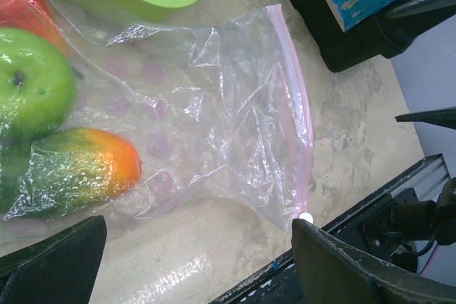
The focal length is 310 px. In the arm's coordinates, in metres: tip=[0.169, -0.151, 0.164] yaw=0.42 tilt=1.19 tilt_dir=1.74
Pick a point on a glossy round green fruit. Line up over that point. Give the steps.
Glossy round green fruit: pixel (11, 79)
Spot straight below the gripper: (109, 239)
Gap right in the image ≈ -0.090 m
Gap up in the image ≈ 0.093 m
Image right, in the arm's axes = (cos(yaw), sin(yaw)) = (cos(0.42), sin(0.42)) = (0.913, 0.408)
Image up, in the arm's axes = (-sin(yaw), cos(yaw)) = (-0.408, 0.913)
Move = gap right × image right + gap up × image up = -0.090 × (0.913, 0.408) + 0.093 × (-0.408, 0.913) = (-0.120, 0.048) m
Goal = tip + move = (0.169, -0.151) + (-0.120, 0.048) = (0.049, -0.103) m
Length of the move = √((-0.120)² + 0.048²) = 0.129 m
Already lined up (within 0.02 m)? 0.129 ≥ 0.02, so no
